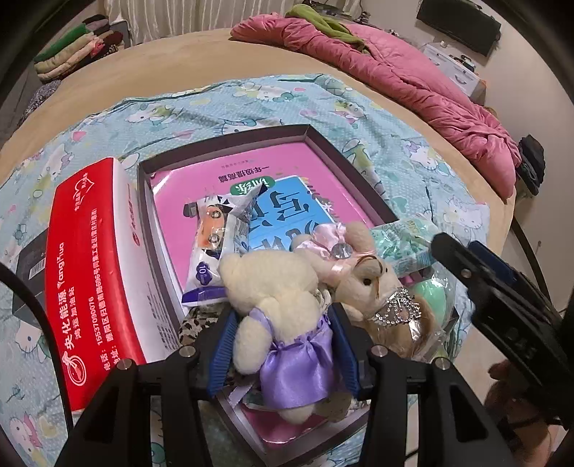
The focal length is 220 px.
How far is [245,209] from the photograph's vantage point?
0.192 meters

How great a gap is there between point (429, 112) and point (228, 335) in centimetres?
71.8

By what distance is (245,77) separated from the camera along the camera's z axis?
436mm

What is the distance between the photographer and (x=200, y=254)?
0.516ft

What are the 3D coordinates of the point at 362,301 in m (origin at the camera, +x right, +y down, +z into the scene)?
(0.046, 0.041, 0.125)

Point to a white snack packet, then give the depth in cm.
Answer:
[215,237], 16.2 cm

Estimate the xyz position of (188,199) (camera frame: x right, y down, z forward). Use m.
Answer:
(-0.102, -0.037, 0.213)

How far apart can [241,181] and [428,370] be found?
0.234 metres

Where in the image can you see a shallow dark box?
(222,143)

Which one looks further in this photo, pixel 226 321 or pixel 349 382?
pixel 226 321

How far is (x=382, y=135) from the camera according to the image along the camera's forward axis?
0.343 meters

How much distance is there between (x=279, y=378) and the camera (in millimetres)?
81

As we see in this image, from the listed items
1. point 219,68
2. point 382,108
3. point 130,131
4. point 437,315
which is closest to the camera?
point 437,315

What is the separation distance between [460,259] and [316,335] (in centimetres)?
9.9

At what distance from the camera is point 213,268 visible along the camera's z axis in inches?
6.01

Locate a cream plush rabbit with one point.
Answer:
[273, 288]

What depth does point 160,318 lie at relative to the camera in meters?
0.112

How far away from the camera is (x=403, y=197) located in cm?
28.0

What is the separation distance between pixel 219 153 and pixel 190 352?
23.4cm

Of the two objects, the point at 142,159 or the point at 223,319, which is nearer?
the point at 223,319
